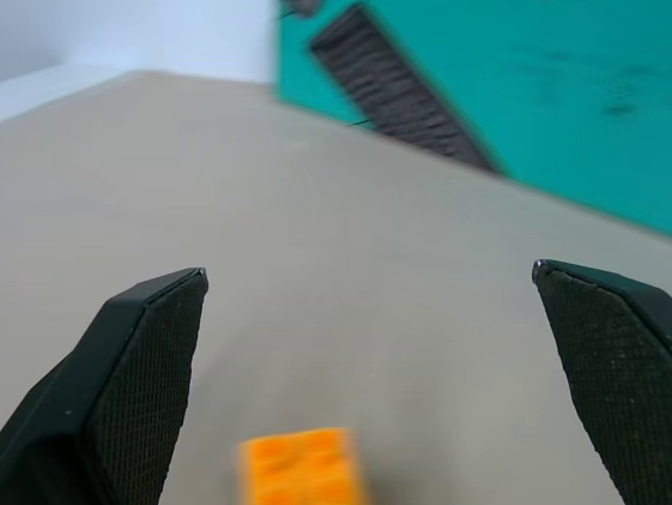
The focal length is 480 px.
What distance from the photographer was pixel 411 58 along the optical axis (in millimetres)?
417

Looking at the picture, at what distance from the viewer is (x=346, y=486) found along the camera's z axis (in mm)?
133

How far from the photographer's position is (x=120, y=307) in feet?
0.241

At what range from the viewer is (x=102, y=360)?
63mm

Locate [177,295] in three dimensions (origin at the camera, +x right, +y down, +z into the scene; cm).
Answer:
(-2.9, 0.8, 8.5)

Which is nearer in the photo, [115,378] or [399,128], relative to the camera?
[115,378]

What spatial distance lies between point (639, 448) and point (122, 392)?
0.245ft

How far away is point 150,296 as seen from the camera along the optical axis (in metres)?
0.077

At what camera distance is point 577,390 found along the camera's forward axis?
3.40 inches

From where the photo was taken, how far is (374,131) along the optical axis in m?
0.472

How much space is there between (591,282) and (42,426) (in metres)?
0.085

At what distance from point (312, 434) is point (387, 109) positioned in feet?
1.203

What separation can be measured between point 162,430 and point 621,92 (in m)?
0.360

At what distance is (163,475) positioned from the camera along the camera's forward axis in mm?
75

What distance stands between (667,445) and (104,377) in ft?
0.249

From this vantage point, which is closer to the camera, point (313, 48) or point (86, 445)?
point (86, 445)

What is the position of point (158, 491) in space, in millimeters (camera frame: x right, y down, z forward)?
(-28, 37, 73)

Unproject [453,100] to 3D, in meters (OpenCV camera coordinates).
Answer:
(0.101, -0.131, 0.406)

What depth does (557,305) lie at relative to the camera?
9.4 cm

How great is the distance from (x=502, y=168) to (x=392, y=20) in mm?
162
